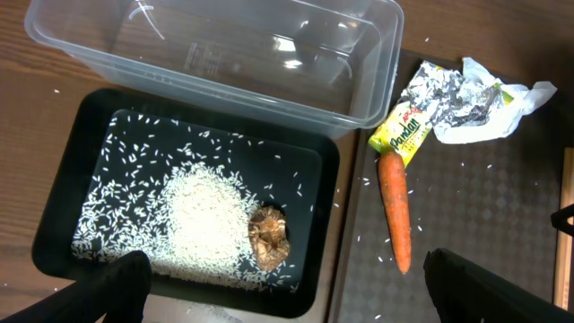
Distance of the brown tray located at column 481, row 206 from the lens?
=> About 35.2 cm
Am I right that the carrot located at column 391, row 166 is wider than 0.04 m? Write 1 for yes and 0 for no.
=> 0
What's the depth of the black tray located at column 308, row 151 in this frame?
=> About 34.3 cm
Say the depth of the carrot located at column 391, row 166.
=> About 32.1 cm
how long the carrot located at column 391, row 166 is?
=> About 13.4 cm
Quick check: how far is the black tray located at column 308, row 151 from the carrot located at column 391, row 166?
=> About 9.5 cm
